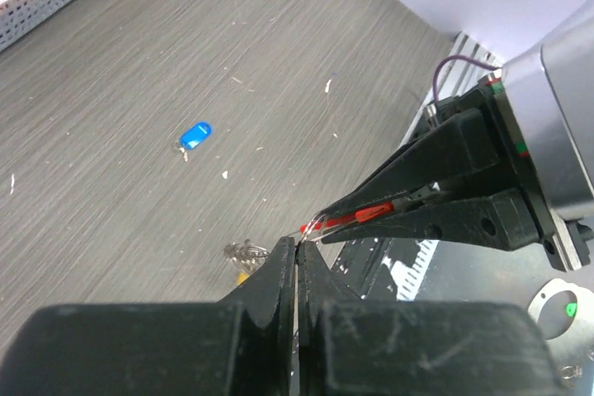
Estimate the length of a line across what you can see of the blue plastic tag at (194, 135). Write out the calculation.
Physical size ≈ 4.8 cm
Edge pixels: (181, 146), (208, 125)
Apparent size = √((208 - 181)² + (146 - 125)²) = 34 px
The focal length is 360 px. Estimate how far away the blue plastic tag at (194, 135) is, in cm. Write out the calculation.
Depth = focal length × physical size / apparent size = 360 × 4.8 / 34 = 50.8 cm
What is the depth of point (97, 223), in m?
0.42
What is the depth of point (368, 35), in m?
0.65
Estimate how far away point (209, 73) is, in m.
0.52
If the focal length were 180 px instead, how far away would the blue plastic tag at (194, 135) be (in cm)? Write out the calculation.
Depth = focal length × physical size / apparent size = 180 × 4.8 / 34 = 25.4 cm
